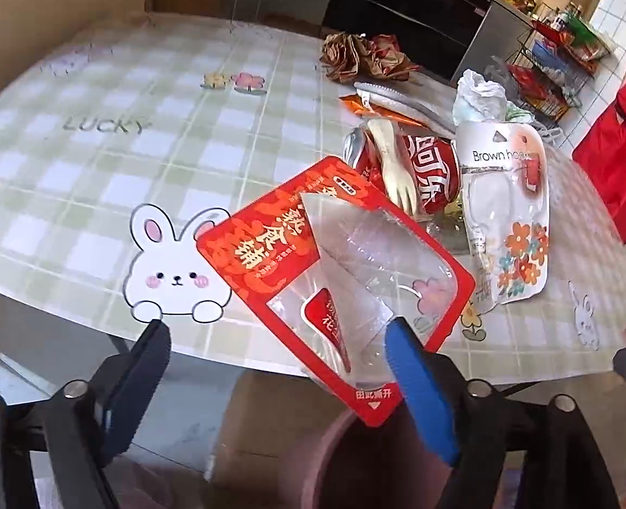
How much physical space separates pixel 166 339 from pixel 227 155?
21.4 cm

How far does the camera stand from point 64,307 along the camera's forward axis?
16.4 cm

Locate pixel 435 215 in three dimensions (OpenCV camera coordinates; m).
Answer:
(0.109, -0.033, 0.280)

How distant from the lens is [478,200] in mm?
253

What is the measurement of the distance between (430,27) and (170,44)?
188.5cm

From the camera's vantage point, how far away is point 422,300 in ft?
0.84

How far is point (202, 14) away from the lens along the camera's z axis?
2.345ft

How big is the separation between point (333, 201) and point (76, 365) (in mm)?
639

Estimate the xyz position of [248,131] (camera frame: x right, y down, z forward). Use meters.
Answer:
(-0.061, -0.119, 0.304)

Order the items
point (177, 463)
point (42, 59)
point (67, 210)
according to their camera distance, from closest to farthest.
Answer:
point (67, 210)
point (42, 59)
point (177, 463)

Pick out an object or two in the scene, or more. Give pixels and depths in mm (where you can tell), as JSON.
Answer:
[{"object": "red drink can", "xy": [418, 182], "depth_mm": 255}, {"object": "white flowered packet", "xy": [509, 219], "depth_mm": 262}, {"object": "pale plastic fork", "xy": [393, 167], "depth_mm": 253}, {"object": "table", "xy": [71, 176], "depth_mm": 214}, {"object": "red packet", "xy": [333, 272]}]

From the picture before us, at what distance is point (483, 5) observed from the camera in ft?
4.49

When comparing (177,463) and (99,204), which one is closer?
(99,204)

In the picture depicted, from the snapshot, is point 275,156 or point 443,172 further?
point 275,156

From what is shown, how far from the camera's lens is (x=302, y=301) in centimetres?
17.4

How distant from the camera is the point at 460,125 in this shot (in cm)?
24.9

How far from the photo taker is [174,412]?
0.56 meters

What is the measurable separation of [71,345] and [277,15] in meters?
2.08
